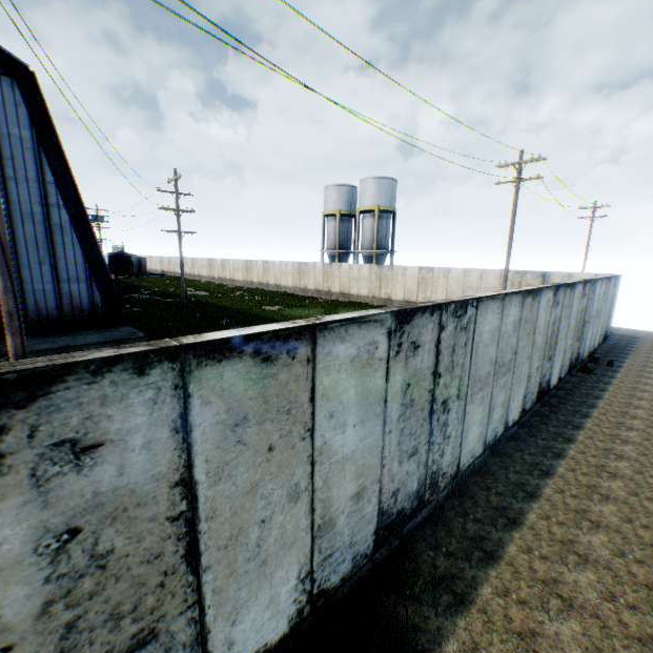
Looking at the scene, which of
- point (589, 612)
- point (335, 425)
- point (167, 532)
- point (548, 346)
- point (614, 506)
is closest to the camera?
point (167, 532)

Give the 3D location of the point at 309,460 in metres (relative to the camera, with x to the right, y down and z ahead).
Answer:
(-0.17, 1.36, 3.42)

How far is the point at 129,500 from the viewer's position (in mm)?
2244

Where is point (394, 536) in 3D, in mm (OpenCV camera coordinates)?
(1014, 3122, 4990)

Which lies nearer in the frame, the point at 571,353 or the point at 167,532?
the point at 167,532

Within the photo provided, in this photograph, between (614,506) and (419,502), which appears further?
(614,506)

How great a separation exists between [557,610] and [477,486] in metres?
2.40

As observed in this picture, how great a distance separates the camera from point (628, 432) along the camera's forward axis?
8.99 metres

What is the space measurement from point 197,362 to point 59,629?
182cm

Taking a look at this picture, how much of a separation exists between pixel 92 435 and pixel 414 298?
1050 inches

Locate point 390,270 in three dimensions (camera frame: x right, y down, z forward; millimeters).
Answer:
(5412, -4708, 28472)

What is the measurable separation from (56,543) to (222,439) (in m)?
1.11

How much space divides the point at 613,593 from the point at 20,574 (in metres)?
6.66

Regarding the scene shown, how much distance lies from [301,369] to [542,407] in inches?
403

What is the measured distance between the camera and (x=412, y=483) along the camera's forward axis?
201 inches

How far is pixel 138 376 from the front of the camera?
2.16 m

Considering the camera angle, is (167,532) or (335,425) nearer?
(167,532)

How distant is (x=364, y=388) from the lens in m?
3.87

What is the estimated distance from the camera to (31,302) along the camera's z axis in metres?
15.1

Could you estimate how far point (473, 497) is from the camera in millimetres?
6386

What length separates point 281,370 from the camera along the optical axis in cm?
297

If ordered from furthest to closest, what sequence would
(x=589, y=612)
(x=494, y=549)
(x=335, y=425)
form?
(x=494, y=549) > (x=589, y=612) > (x=335, y=425)

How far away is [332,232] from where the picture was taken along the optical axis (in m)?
41.2
